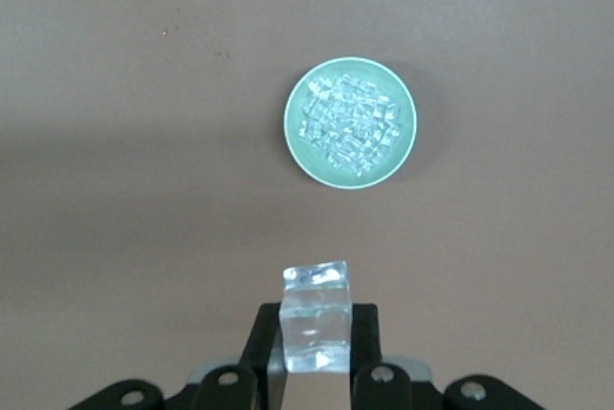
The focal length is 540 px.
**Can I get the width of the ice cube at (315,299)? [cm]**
2 cm

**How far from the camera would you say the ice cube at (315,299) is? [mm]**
151 mm

